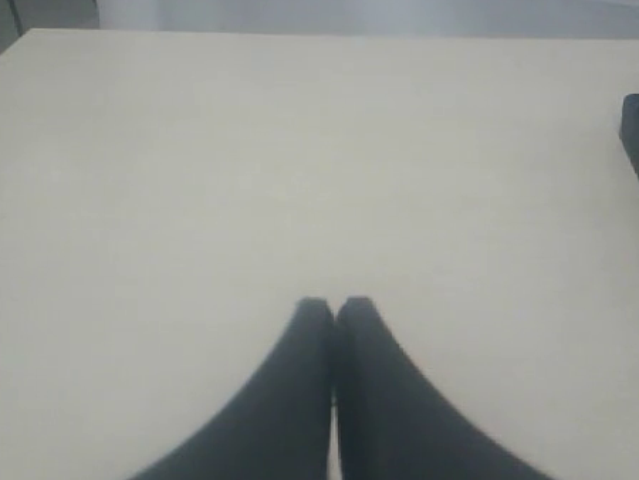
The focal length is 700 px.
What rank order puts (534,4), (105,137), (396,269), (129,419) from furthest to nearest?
(534,4), (105,137), (396,269), (129,419)

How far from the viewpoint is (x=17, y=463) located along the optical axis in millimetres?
314

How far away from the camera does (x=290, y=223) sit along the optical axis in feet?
1.414

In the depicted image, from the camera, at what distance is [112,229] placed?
43.4 cm

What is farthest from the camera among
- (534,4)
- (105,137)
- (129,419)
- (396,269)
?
(534,4)

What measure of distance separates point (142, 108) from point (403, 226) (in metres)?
0.252

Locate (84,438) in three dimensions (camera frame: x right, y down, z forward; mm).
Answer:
(-102, 85, 319)

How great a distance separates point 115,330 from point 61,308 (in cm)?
3.8

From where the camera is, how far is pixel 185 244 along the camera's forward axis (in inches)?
16.54

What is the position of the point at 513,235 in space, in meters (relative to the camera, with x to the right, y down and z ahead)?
(0.115, -0.003, 0.413)

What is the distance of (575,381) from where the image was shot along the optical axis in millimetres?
328

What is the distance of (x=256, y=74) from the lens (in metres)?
0.597

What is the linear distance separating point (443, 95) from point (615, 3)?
457mm

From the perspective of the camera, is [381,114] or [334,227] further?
[381,114]

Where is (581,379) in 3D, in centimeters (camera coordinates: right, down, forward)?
(12.1, 6.4, 32.8)

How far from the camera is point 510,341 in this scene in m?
0.347

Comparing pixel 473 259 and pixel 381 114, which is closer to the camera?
pixel 473 259

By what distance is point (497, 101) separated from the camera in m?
0.545

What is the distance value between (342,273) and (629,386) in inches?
6.03

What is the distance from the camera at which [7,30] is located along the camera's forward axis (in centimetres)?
268.8

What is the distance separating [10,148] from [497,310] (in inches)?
14.34

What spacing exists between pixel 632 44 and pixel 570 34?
0.297m

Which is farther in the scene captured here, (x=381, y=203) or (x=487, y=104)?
(x=487, y=104)
